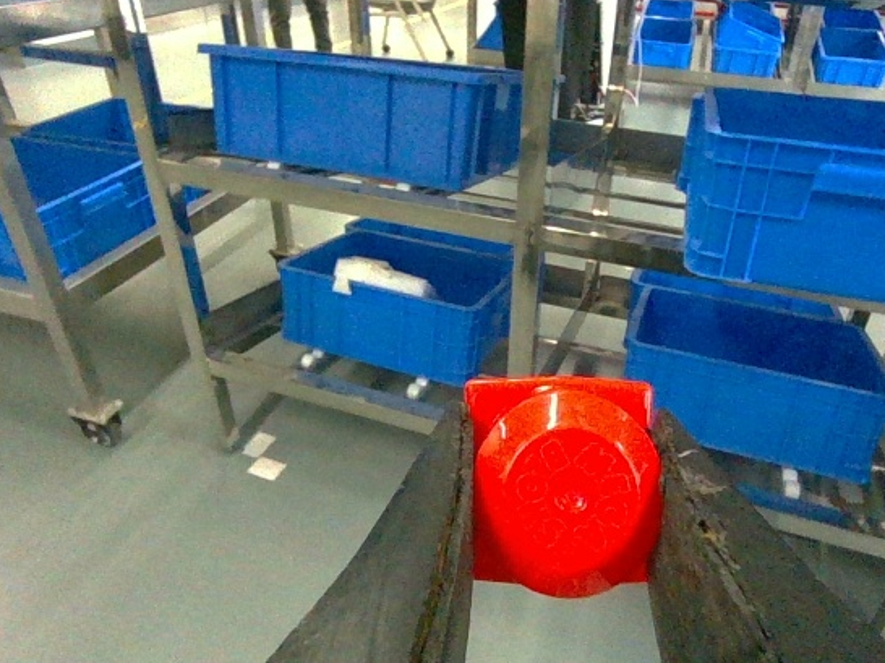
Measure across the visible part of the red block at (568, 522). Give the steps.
True size ≈ 2.7 cm
Opposite edges: (568, 389), (568, 597)
Size in pixels = 597 - 389 = 208 px
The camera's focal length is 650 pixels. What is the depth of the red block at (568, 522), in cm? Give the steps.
Depth = focal length × true size / size in pixels = 650 × 2.7 / 208 = 8.4 cm
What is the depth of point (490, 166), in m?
1.064
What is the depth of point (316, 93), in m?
1.006
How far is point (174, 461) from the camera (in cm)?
142.3
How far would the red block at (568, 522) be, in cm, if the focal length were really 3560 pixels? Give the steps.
Depth = focal length × true size / size in pixels = 3560 × 2.7 / 208 = 46.2 cm
